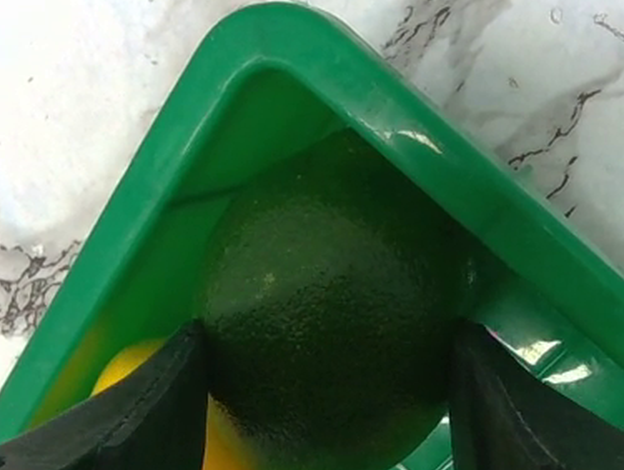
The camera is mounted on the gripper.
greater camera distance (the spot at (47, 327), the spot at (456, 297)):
spot at (47, 327)
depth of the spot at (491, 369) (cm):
10.9
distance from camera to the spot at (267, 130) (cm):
14.0
